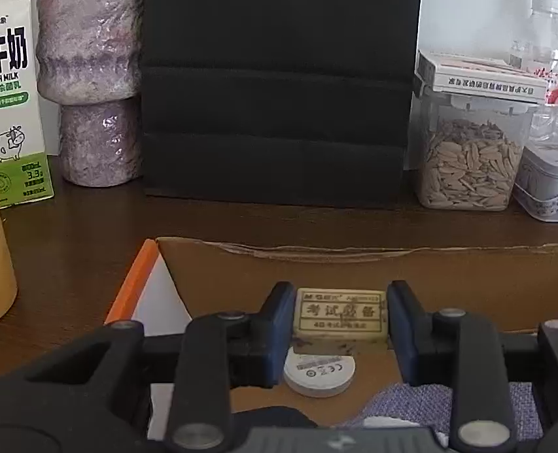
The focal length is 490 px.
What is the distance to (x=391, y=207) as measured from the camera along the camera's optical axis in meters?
0.469

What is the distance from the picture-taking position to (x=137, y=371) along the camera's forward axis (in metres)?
0.092

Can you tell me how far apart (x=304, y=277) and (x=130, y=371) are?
195 mm

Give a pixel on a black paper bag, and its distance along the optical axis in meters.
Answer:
(286, 31), 0.408 meters

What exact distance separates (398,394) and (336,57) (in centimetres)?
29.3

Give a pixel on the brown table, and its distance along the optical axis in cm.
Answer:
(84, 221), 43.3 cm

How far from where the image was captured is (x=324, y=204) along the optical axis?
1.550 feet

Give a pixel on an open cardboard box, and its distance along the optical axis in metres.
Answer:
(378, 260), 0.270 metres

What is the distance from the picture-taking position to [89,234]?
1.344 ft

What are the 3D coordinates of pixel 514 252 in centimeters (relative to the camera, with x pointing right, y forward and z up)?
(13.9, 26.7, -1.8)

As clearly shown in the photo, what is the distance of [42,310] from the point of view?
315 millimetres

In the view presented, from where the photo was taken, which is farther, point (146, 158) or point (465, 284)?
point (146, 158)

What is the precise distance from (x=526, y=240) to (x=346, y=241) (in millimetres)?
173

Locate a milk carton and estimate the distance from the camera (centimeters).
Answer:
[2, 83], 39.2 centimeters

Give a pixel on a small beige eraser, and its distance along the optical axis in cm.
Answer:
(341, 316), 14.3 cm

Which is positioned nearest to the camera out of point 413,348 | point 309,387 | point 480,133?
point 413,348

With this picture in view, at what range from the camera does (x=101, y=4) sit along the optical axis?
400 millimetres

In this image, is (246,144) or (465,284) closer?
(465,284)

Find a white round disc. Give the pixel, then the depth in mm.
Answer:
(321, 374), 263 mm

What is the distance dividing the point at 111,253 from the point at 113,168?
138mm

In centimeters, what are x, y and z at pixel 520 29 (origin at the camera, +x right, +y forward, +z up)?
(27.3, 47.6, 22.2)

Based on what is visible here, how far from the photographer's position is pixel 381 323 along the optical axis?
13.7 centimetres

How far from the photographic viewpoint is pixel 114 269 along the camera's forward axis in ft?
1.208
